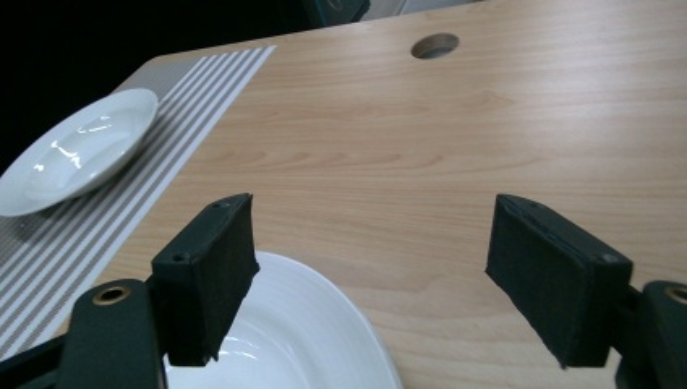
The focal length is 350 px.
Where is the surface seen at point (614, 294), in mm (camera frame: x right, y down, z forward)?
(50, 18, 64)

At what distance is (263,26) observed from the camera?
4.478ft

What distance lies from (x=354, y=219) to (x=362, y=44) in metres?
0.26

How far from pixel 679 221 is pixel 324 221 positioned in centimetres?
20.5

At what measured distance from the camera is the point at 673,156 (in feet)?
0.68

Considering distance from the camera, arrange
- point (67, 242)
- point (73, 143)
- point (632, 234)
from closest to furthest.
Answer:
point (632, 234), point (67, 242), point (73, 143)

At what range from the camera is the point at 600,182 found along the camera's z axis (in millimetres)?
212

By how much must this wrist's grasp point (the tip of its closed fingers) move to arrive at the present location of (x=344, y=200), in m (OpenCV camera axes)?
(-0.008, -0.002, 0.156)

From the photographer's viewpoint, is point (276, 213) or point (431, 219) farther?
point (276, 213)

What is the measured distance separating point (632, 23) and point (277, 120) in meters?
0.33

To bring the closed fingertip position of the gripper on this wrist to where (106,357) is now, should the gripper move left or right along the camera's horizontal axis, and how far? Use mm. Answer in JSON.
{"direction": "left", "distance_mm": 43}

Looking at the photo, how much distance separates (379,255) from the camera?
228 mm

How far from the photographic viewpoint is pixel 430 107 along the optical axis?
30.6 centimetres

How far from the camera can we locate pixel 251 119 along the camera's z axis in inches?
15.35

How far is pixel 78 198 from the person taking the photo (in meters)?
0.40

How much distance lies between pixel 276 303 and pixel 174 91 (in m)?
0.44

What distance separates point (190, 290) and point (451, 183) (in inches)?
8.27

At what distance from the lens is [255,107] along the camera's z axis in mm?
406

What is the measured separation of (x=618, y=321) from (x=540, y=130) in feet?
0.72

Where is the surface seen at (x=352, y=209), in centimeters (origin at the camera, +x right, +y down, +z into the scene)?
(0.7, 1.2, 26.0)

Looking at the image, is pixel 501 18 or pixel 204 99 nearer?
pixel 501 18

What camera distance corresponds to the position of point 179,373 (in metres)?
0.21

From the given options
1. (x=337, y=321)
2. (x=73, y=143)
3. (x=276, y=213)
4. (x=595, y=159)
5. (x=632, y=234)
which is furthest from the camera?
(x=73, y=143)

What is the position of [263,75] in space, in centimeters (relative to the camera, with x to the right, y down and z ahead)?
(-10.2, -15.3, 45.3)

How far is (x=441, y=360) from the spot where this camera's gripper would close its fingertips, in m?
0.11

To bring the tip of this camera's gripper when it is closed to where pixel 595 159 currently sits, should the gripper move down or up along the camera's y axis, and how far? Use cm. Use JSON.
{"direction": "up", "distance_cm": 2.9}

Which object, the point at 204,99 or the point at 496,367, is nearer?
the point at 496,367
